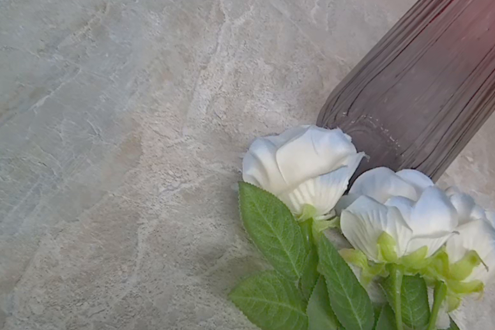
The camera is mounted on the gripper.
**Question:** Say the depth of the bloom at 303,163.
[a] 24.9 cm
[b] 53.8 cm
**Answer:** [a]

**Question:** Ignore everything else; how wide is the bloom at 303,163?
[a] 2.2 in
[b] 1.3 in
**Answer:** [a]

